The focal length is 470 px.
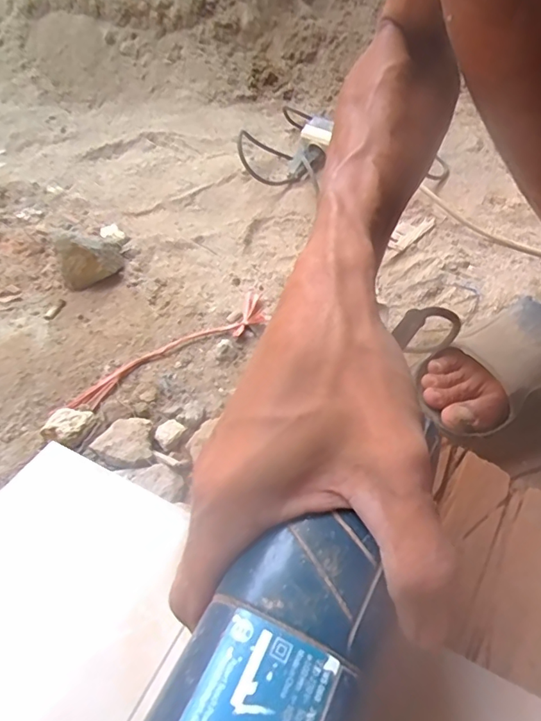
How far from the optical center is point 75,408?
43.3 cm

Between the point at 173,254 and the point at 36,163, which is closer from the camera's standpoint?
the point at 173,254

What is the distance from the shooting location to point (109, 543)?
250mm

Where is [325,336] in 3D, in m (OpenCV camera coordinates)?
(0.021, -0.009, 0.177)

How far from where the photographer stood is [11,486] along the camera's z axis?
0.268 m

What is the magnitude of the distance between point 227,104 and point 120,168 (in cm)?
26.5

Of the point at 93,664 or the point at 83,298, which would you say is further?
the point at 83,298

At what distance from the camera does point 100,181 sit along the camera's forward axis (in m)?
0.763

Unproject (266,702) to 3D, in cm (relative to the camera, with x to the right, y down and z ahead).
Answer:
(-0.1, 9.7, 13.2)

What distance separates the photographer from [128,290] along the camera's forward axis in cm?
58.0

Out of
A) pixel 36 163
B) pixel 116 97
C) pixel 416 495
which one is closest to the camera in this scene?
pixel 416 495

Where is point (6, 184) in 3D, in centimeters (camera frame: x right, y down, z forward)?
(-40.1, -26.7, 73.8)

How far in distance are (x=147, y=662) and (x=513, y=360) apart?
0.357m

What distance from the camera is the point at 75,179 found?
75.7 cm

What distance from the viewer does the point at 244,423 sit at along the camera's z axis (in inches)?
6.86

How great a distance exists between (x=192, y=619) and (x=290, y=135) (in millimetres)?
840

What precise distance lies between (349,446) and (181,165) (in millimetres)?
727

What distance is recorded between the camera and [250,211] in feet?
2.302

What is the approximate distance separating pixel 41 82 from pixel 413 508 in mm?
1052

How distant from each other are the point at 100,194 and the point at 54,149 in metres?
0.158

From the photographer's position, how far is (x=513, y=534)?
0.272 metres

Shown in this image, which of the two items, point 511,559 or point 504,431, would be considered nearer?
point 511,559

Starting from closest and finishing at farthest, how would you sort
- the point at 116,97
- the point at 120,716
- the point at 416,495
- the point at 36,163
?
the point at 416,495
the point at 120,716
the point at 36,163
the point at 116,97
